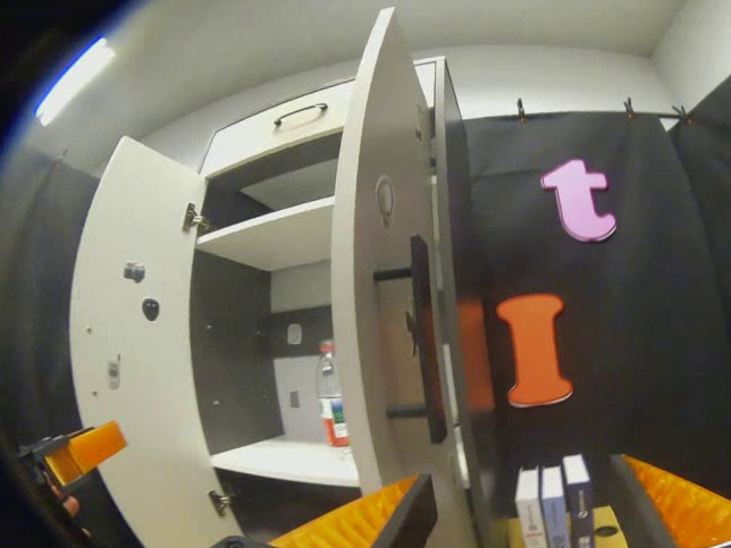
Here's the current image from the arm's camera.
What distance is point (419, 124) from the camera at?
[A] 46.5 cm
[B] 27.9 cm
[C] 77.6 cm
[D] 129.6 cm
[A]
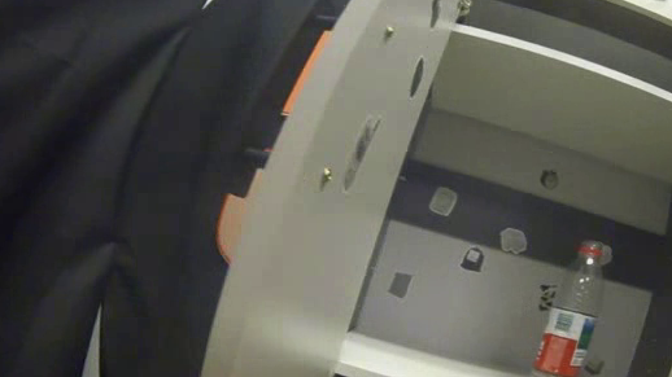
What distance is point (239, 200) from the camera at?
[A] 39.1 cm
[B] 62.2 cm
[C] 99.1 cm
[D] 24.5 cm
[C]
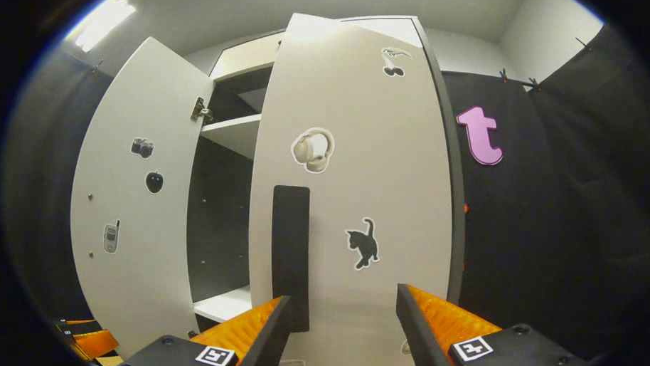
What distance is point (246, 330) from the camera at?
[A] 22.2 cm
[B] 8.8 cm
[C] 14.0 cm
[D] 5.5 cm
[B]
